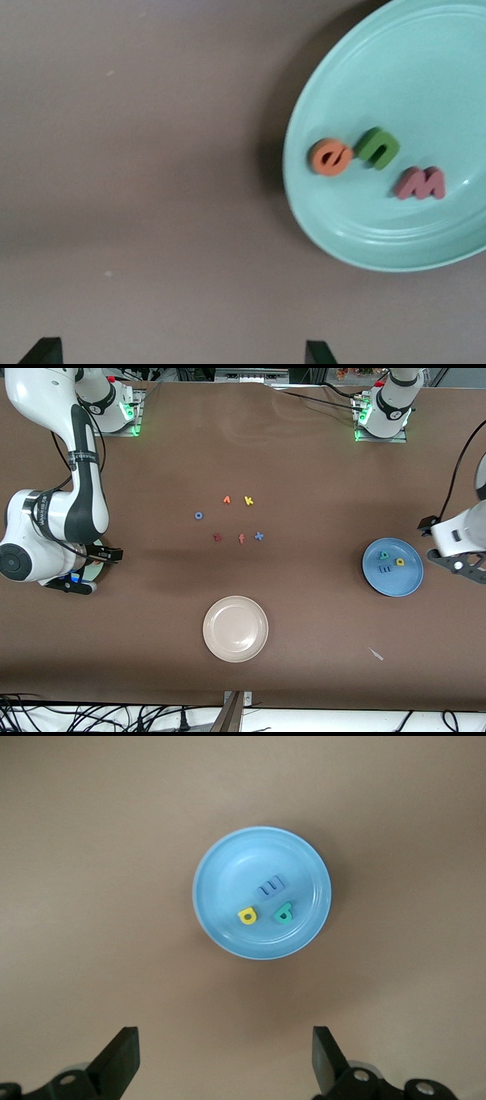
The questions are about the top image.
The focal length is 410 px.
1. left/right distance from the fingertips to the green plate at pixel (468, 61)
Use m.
Probably 0.169 m to the right.
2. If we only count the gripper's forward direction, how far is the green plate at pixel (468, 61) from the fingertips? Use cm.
The green plate at pixel (468, 61): 10.4 cm.
